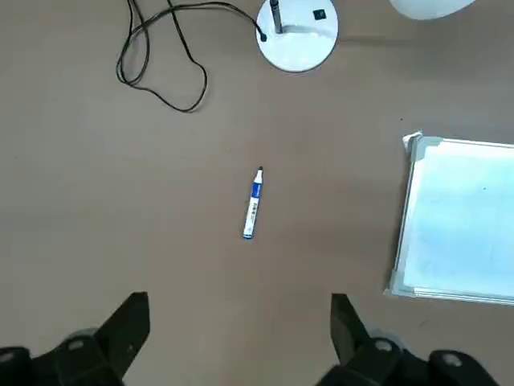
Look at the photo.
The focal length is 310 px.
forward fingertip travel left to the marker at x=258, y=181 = 41.8 centimetres.
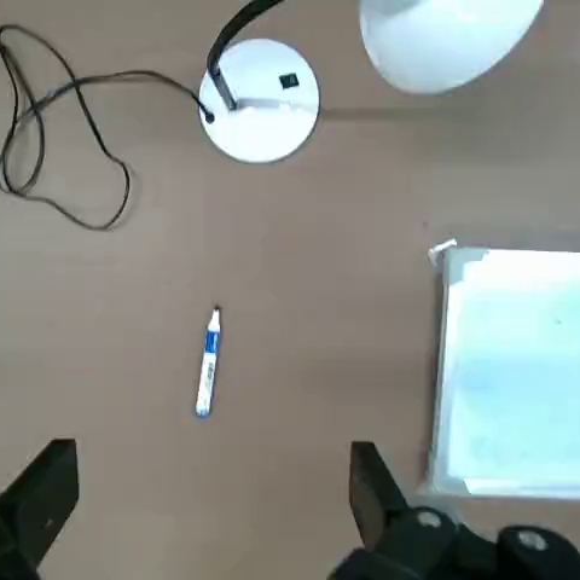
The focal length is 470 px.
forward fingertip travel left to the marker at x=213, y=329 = 40.3 centimetres.
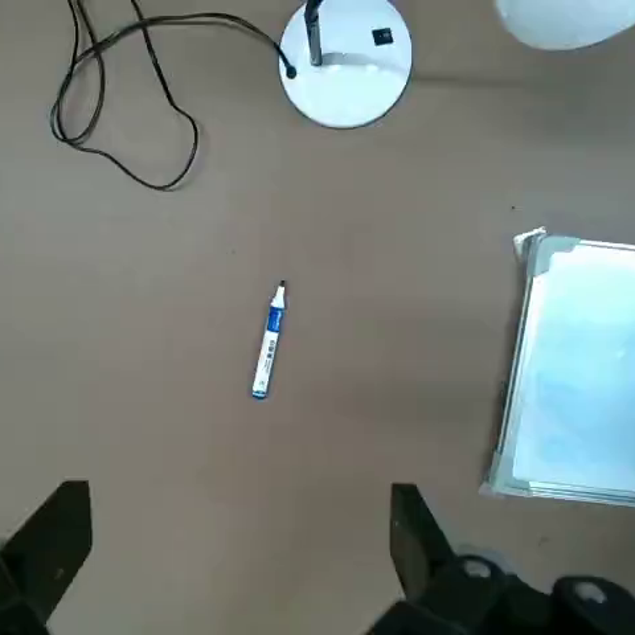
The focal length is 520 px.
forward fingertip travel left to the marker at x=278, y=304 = 42.1 centimetres.
